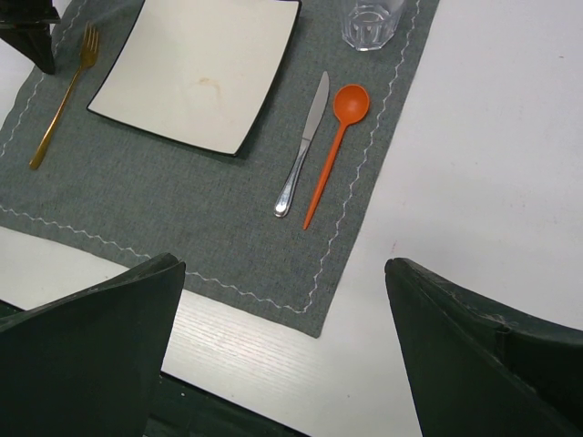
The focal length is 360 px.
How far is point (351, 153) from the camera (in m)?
0.411
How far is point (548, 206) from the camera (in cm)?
37.6
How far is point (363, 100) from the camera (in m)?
0.411
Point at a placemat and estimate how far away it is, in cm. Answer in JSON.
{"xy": [124, 195], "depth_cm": 43.8}
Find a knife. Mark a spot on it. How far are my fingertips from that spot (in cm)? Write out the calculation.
Where the fingertips would meet: pixel (283, 260), depth: about 14.9 cm
Knife: pixel (321, 99), depth: about 42.7 cm
Ahead = object depth - fingertip depth = 42.7 - 14.9 = 27.8 cm
Right of the fingertips: about 4.1 cm
Down from the fingertips: about -15.8 cm
Total distance = sqrt(ahead^2 + right^2 + down^2) = sqrt(27.8^2 + 4.1^2 + (-15.8)^2) = 32.2 cm
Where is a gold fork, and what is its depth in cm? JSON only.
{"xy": [89, 49], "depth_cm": 48.5}
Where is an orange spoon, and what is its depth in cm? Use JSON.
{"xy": [351, 100], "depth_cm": 41.3}
